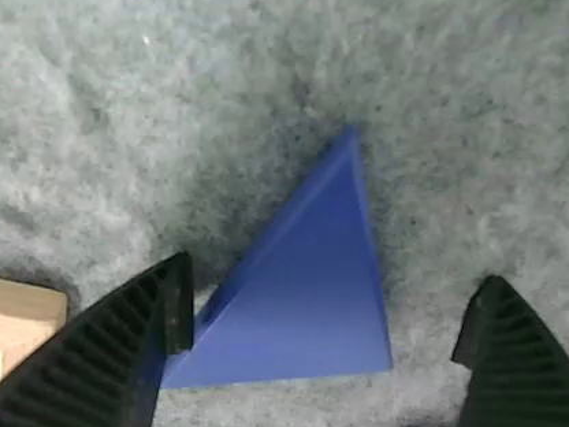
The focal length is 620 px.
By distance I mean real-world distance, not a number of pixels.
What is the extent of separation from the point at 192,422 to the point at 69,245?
5.5 centimetres

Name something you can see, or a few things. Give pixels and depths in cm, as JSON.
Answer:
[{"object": "dark blue triangle", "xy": [311, 286], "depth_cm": 11.1}]

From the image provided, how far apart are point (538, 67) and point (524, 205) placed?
0.026 metres

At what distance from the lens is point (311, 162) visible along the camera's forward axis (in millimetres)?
106

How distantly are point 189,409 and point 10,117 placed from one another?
0.078 metres

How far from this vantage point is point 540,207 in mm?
113

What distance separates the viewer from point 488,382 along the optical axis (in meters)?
0.096

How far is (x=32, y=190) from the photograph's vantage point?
10.7 cm

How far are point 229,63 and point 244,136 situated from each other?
1.3cm

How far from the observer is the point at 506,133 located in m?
0.105

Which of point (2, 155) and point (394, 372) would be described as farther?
point (394, 372)

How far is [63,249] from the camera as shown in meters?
0.115

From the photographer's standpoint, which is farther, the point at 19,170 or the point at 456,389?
the point at 456,389

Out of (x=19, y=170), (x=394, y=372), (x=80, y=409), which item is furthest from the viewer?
(x=394, y=372)

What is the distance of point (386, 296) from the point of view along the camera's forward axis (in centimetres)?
12.4

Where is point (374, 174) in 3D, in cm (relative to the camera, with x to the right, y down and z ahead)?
(1.6, -0.7, 10.8)

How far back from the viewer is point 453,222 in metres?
0.114

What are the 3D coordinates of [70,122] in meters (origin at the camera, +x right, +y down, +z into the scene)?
(-0.036, -0.015, 0.100)
